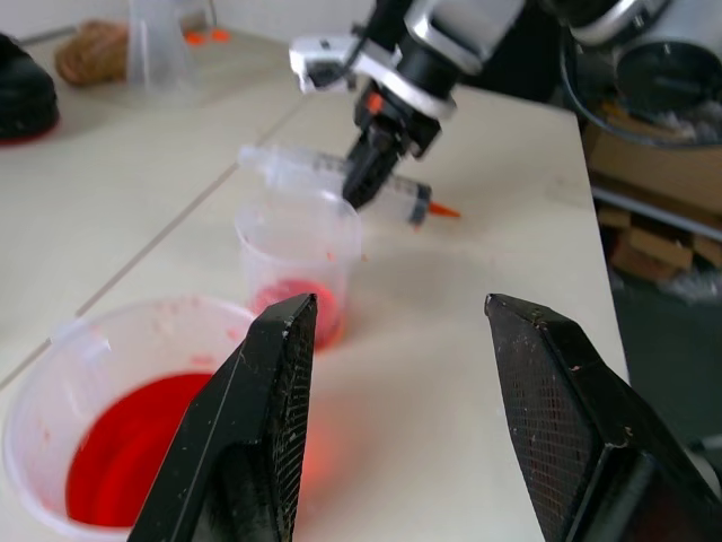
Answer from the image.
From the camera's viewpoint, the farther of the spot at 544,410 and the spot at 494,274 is the spot at 494,274.
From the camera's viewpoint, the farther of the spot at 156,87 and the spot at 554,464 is the spot at 156,87.
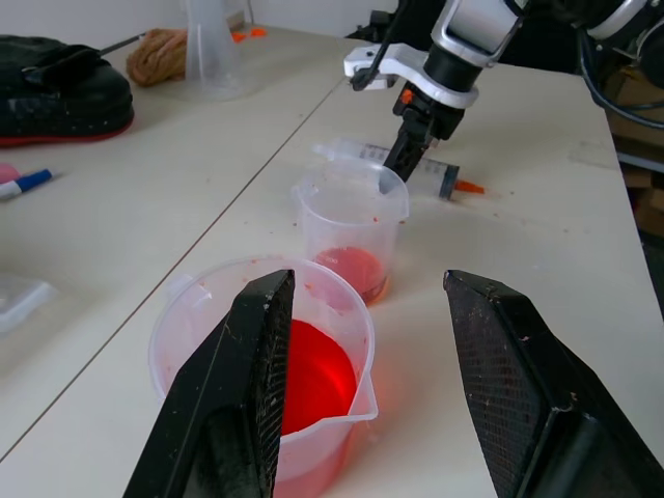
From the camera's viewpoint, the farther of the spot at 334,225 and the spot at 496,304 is the spot at 334,225.
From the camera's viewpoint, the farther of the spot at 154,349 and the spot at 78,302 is the spot at 78,302.
